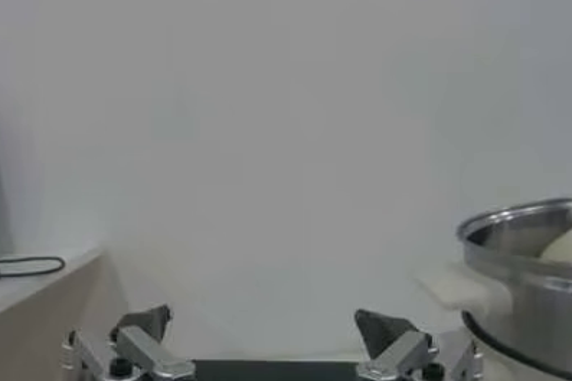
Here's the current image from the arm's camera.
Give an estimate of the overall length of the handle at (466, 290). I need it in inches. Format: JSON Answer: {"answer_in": 2.8}
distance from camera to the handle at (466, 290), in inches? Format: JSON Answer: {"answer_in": 13.5}
